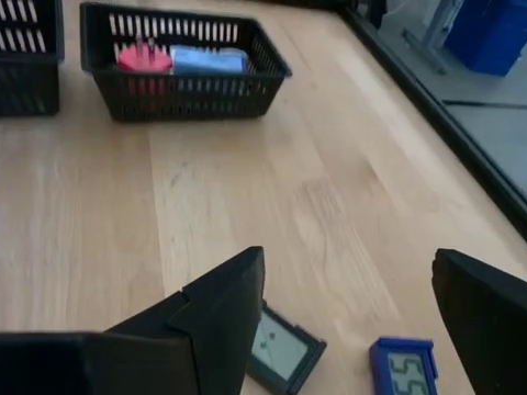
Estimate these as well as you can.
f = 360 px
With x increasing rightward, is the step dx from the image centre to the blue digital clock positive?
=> yes
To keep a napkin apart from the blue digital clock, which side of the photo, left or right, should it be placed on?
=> left
